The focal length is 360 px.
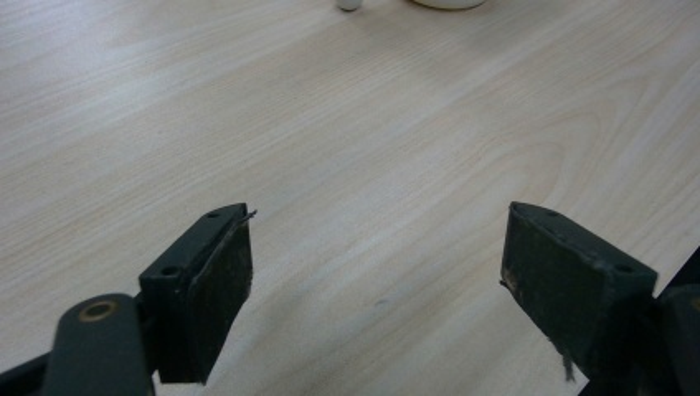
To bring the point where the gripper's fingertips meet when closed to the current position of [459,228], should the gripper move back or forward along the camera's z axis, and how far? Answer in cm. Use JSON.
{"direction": "forward", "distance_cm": 2.4}

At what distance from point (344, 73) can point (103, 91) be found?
11.4cm

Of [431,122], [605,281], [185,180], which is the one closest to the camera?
[605,281]

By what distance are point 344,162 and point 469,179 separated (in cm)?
5.3

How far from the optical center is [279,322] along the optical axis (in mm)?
117

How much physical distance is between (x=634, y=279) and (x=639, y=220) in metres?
0.105

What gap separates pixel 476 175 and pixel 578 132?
0.059 metres

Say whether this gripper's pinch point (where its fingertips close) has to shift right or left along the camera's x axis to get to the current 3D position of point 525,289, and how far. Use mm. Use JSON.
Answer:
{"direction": "right", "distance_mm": 33}

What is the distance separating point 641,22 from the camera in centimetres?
21.2

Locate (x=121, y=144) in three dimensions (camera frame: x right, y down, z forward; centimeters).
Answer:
(-9.7, -2.3, 15.2)

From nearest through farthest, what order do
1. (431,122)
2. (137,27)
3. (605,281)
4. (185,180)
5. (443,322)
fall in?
1. (605,281)
2. (443,322)
3. (185,180)
4. (431,122)
5. (137,27)

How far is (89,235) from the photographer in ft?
0.426

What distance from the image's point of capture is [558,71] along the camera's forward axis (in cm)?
18.7

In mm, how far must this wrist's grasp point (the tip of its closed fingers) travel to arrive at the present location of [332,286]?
30

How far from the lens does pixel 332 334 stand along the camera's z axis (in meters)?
0.116

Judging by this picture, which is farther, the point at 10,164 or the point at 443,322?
the point at 10,164

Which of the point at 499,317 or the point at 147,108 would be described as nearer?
the point at 499,317

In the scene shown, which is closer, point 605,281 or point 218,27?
point 605,281

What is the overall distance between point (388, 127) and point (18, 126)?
0.161 metres

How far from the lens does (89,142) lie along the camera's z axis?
0.151 meters

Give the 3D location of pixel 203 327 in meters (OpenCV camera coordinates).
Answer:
(-0.028, 0.024, 0.067)

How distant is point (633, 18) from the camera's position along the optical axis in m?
0.213

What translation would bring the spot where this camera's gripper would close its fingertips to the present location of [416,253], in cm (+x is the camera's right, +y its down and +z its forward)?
(1.5, 1.3, 1.8)

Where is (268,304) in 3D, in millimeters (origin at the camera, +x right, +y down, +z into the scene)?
(-28, 36, 120)

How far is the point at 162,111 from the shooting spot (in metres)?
0.162

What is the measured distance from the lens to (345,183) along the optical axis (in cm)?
14.6

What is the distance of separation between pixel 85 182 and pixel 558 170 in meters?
0.196
